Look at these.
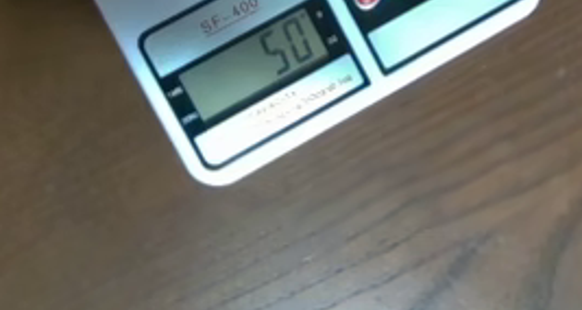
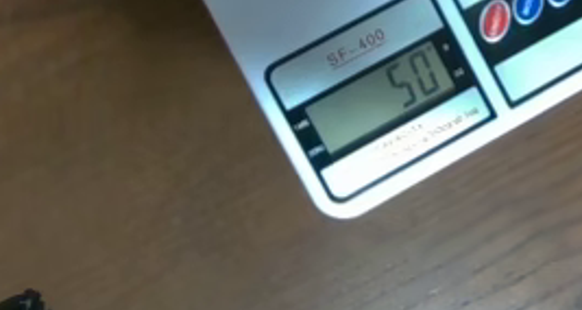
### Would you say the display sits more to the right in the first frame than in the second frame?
no

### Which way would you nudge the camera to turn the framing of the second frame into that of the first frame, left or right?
right

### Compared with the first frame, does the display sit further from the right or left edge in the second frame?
left

